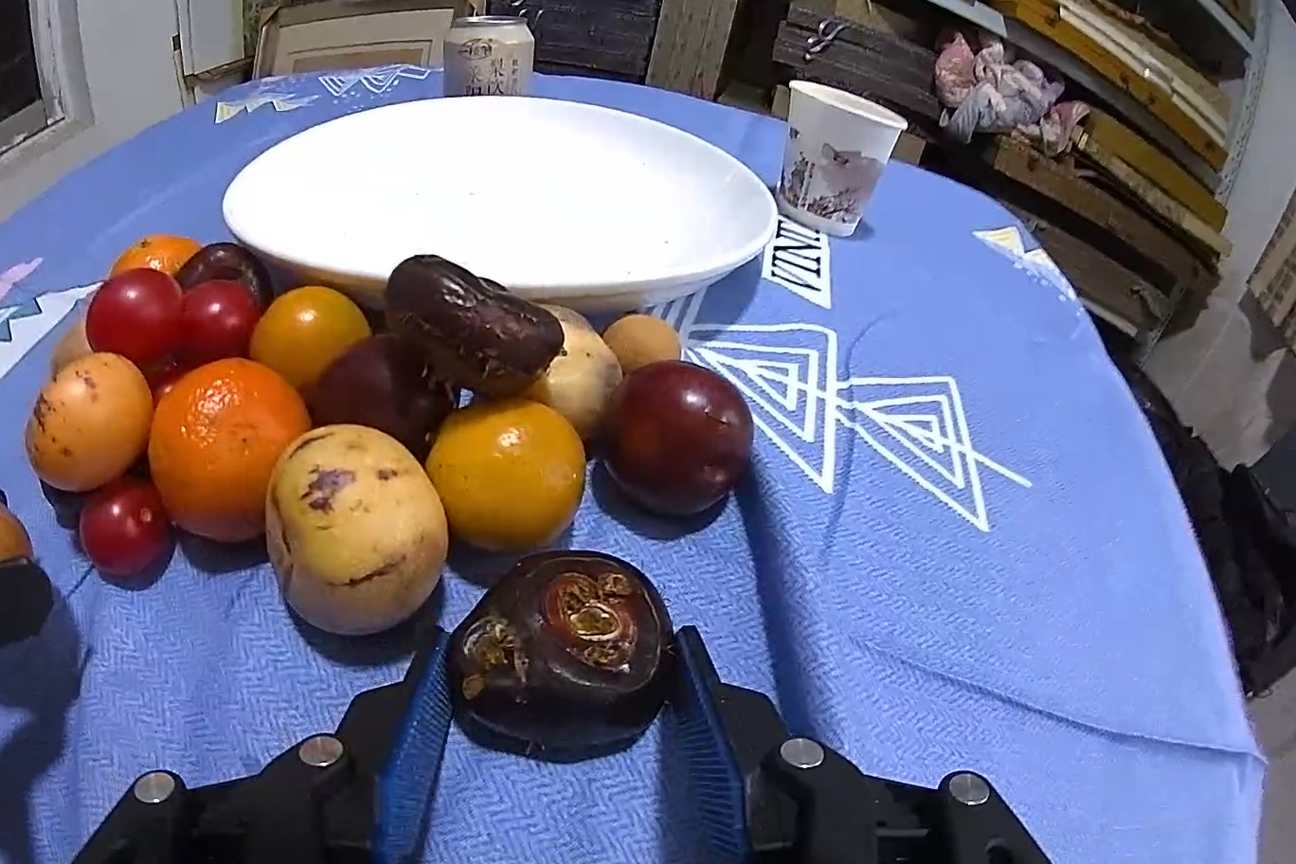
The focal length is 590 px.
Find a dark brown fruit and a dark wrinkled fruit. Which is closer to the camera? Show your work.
Dark brown fruit: at (679, 431), depth ≈ 13.8 cm
Dark wrinkled fruit: at (558, 666), depth ≈ 10.4 cm
Comparison: 10.4 < 13.8
Closer: dark wrinkled fruit
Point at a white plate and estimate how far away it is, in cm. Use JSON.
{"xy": [595, 208], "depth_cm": 26.6}
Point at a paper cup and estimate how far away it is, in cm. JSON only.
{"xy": [842, 140], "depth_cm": 25.0}
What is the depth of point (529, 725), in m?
0.104
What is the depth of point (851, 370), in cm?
20.8
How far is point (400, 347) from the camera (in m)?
0.138
